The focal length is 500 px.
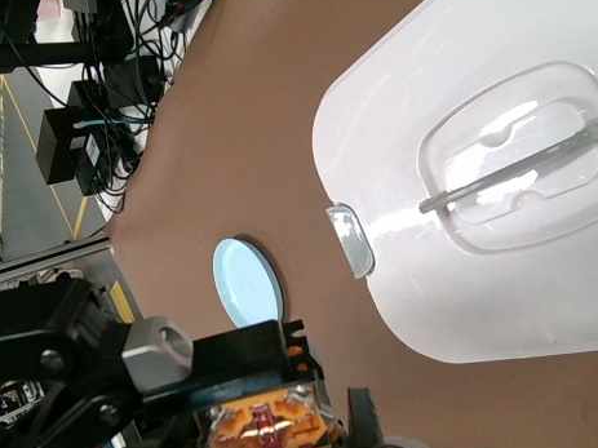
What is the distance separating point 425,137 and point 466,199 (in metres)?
0.05

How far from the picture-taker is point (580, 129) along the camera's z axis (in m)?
0.26

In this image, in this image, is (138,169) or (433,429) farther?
(138,169)

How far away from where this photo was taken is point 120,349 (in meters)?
0.13

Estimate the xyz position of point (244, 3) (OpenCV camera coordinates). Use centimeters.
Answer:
(-7.3, -29.7, 67.7)

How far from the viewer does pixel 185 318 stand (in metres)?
1.12

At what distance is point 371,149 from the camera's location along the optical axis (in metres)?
0.37

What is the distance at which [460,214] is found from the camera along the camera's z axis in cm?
33.1

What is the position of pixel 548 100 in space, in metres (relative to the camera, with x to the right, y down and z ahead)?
(0.138, -0.068, 0.272)

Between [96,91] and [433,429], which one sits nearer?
[433,429]

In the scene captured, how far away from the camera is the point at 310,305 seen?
74.8 centimetres

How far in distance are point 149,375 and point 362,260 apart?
297 mm

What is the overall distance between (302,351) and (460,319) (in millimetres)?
249

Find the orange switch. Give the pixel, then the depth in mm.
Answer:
(269, 420), 124 mm

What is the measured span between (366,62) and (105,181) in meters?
1.03

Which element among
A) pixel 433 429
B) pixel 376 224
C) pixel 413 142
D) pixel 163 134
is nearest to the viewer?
pixel 413 142

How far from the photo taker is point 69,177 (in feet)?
4.33

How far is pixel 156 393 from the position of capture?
126mm
